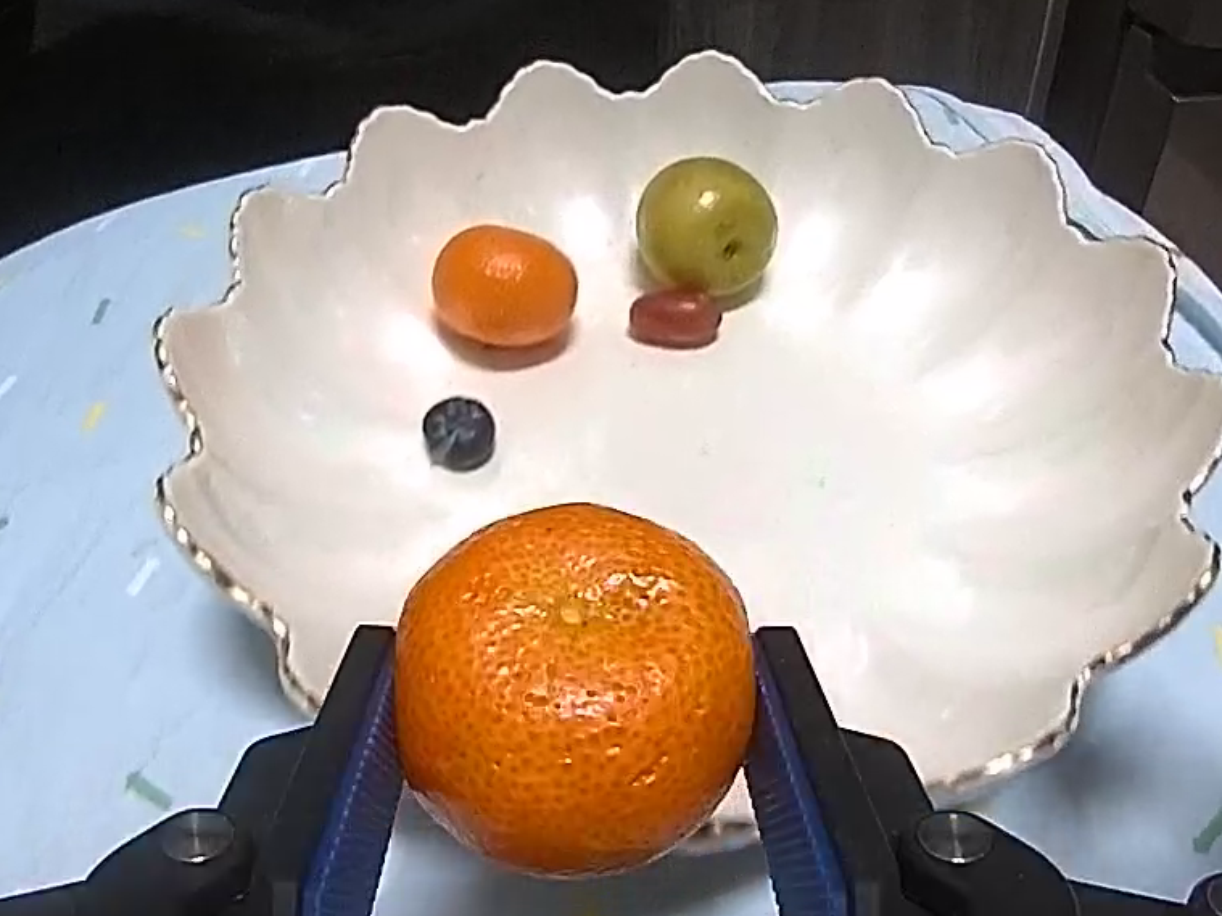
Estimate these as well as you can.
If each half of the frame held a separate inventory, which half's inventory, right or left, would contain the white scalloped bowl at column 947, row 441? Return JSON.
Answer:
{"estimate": "right"}
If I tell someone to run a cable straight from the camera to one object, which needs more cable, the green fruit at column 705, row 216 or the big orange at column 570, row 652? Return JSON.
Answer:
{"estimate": "the green fruit"}
